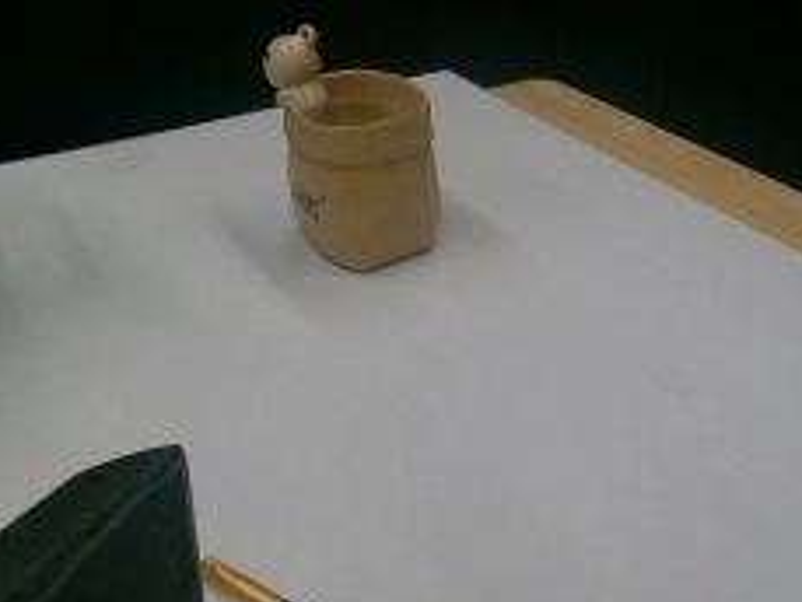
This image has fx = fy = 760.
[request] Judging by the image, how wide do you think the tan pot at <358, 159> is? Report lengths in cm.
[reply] 6.9 cm.
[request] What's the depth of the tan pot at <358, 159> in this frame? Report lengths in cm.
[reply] 35.5 cm.
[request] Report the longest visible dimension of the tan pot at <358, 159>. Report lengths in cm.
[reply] 10.6 cm.
